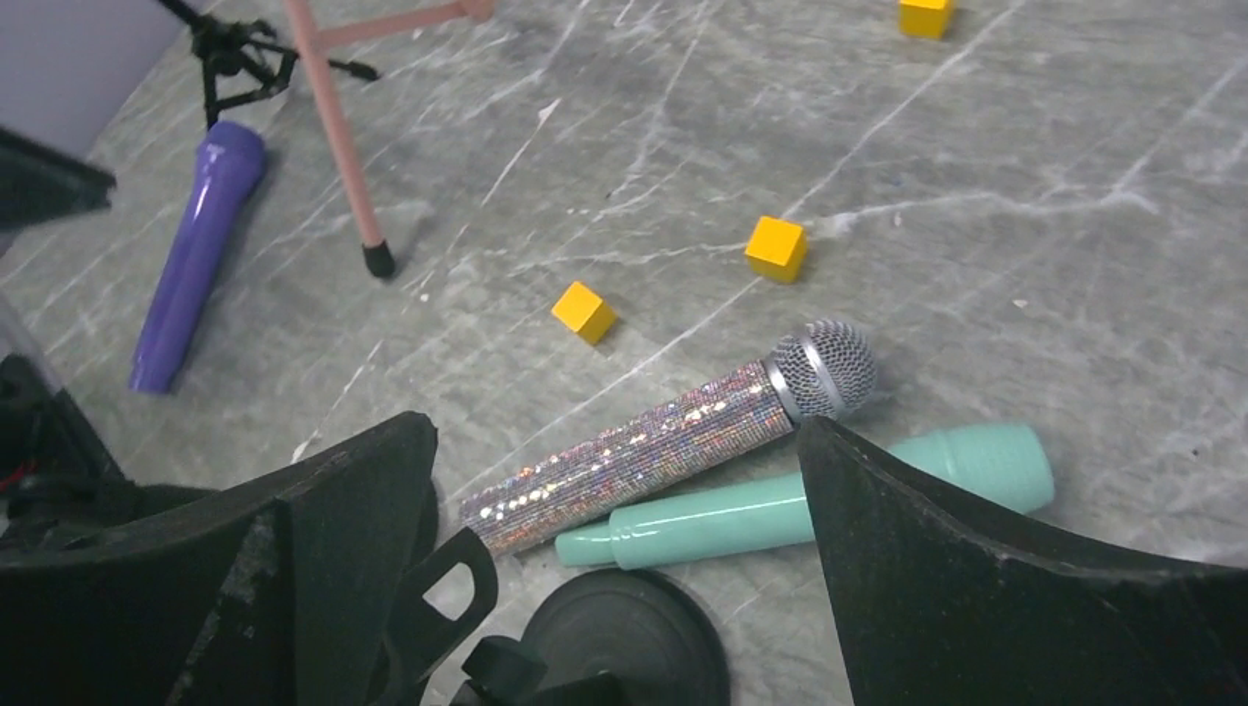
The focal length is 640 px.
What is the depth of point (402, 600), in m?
0.173
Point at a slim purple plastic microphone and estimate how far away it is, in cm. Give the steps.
Location: (231, 147)
Opposite edges: (157, 393), (241, 126)
Size in pixels = sqrt((241 - 157)^2 + (393 - 126)^2) = 280 px
True size ≈ 22.9 cm
Depth = focal length * true size / size in pixels = 640 * 22.9 / 280 = 52.3 cm
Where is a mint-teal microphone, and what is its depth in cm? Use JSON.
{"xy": [739, 518], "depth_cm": 30.3}
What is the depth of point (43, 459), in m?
0.524
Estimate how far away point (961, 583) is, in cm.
7.5
